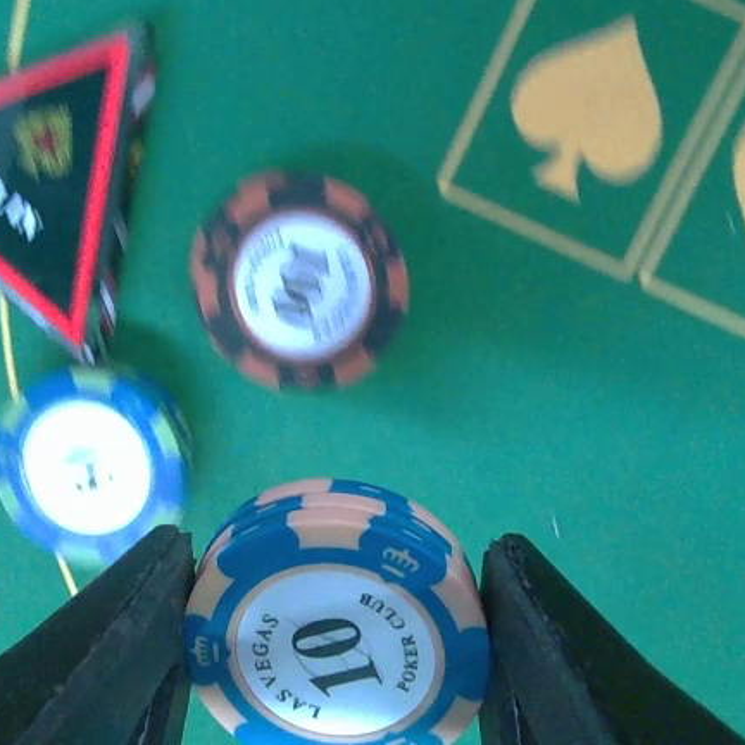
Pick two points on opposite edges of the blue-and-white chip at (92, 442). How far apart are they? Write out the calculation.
True size ≈ 4.1 cm
Edge pixels: (79, 563), (101, 369)
Size in pixels = sqrt((101 - 79)^2 + (563 - 369)^2) = 195 px
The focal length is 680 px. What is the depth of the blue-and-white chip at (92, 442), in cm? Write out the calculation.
Distance = focal length * true size / size in pixels = 680 * 4.1 / 195 = 14.3 cm
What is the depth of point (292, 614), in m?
0.081
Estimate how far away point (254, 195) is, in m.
0.128
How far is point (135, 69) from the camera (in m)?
0.130
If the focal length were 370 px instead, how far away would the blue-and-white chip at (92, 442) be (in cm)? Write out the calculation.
Distance = focal length * true size / size in pixels = 370 * 4.1 / 195 = 7.8 cm
